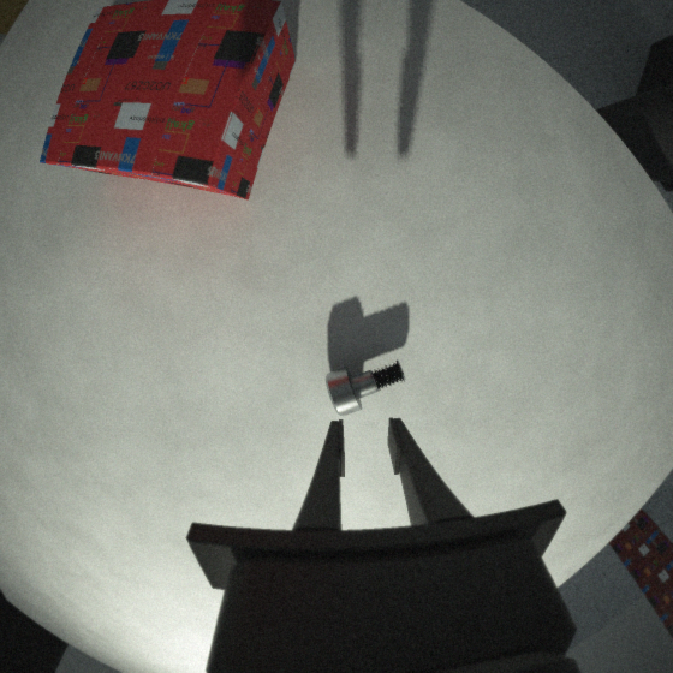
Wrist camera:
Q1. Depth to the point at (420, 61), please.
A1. Roughly 12.8 centimeters from the viewpoint.

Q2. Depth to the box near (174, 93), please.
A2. Roughly 8.7 centimeters from the viewpoint.

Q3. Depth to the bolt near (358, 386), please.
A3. Roughly 16.0 centimeters from the viewpoint.

